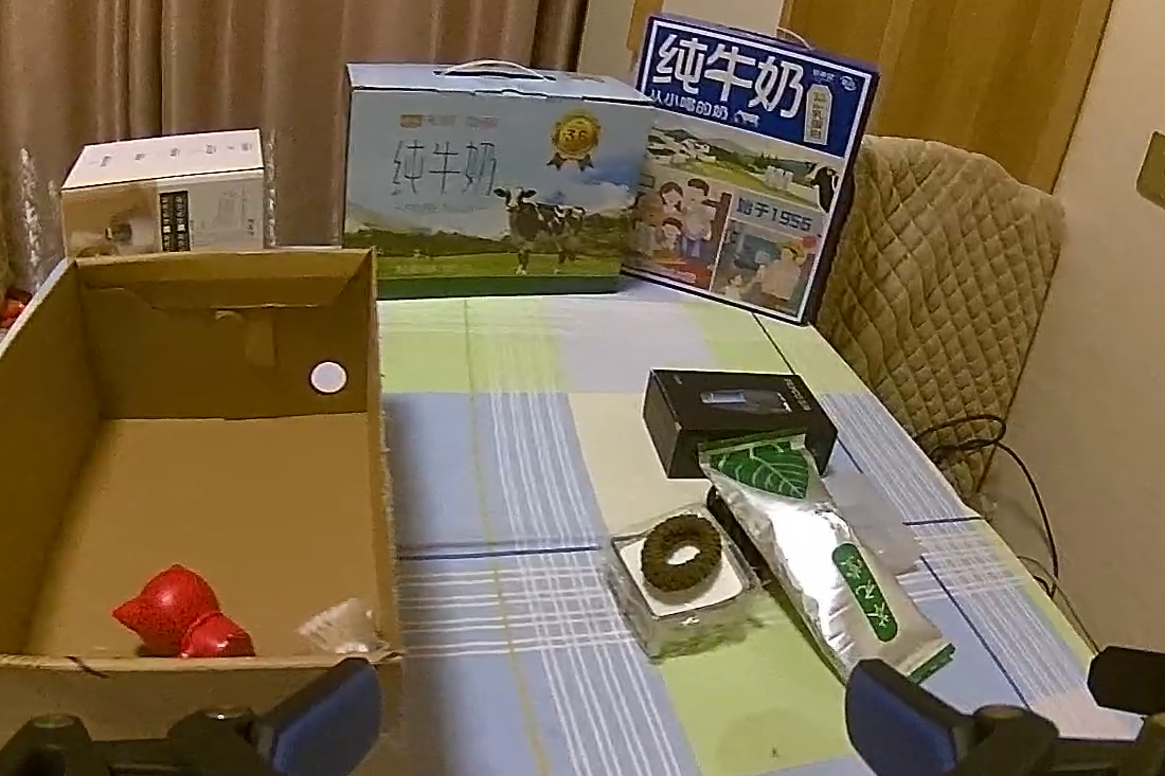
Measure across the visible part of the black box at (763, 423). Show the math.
True size ≈ 13.7 cm
Endpoints: (646, 423), (832, 423)
Size in the image = 832 − 646 = 186 px
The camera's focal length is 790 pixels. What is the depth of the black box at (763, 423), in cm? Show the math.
Distance from the camera = focal length × true size ÷ size in the image = 790 × 13.7 ÷ 186 = 58.2 cm
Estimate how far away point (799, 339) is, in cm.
77.7
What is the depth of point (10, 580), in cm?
32.0
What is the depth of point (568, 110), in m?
0.638
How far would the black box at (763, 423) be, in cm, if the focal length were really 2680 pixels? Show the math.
Distance from the camera = focal length × true size ÷ size in the image = 2680 × 13.7 ÷ 186 = 197.4 cm
